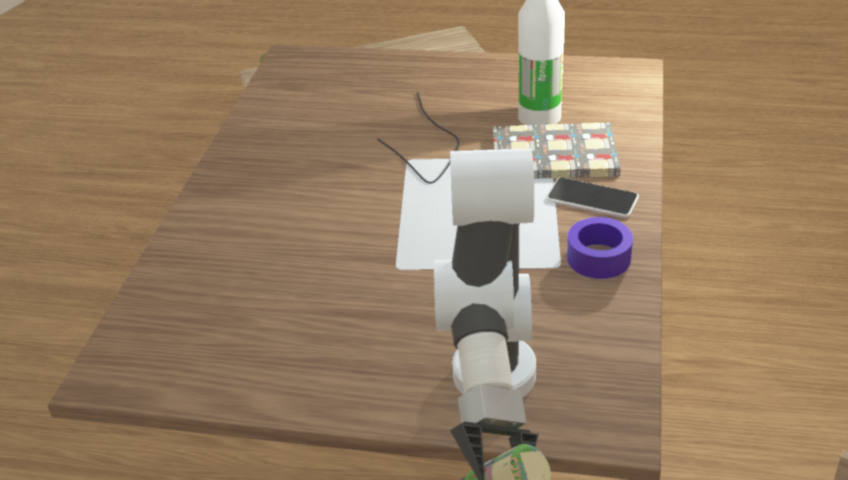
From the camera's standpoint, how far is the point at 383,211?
1.920m

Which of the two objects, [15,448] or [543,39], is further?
[15,448]

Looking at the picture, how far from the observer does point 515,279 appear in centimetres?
141.8

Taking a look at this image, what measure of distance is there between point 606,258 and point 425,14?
2.936 metres

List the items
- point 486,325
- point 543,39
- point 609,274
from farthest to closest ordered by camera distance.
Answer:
point 543,39 → point 609,274 → point 486,325

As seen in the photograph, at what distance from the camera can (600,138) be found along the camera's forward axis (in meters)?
2.038

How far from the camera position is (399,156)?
205.7cm

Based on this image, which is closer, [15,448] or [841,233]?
[15,448]

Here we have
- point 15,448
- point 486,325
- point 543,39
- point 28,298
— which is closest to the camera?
point 486,325

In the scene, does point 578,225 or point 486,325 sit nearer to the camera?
point 486,325

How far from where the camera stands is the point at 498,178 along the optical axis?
1288 mm

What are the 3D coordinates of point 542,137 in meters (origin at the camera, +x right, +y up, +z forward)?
(0.235, 0.204, 2.053)

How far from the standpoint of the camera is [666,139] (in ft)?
11.773

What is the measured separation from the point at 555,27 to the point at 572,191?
12.80 inches

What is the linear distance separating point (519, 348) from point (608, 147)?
23.68 inches

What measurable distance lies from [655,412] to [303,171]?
34.52 inches

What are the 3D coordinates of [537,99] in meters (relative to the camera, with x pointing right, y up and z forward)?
(0.228, 0.282, 2.077)

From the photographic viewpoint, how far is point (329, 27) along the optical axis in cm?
440.5

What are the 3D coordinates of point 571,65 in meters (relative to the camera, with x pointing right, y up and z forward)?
(0.330, 0.391, 2.315)

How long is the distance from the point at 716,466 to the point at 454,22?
247.2 cm

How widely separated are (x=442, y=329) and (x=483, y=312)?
7.3 cm

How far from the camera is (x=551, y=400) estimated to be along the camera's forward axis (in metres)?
1.528

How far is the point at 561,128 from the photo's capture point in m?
2.075
